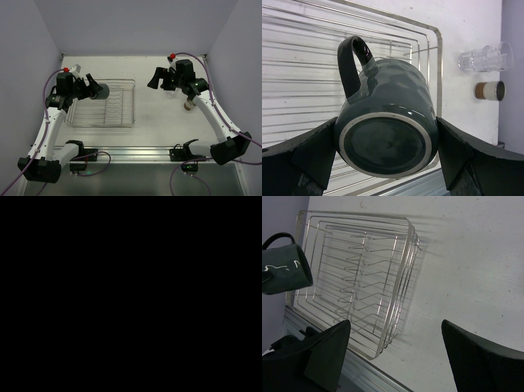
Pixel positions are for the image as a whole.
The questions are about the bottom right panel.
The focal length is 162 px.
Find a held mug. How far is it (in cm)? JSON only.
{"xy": [284, 269], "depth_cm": 29.0}
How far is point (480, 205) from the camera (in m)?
0.328
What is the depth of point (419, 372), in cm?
40.9
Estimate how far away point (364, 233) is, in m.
0.495
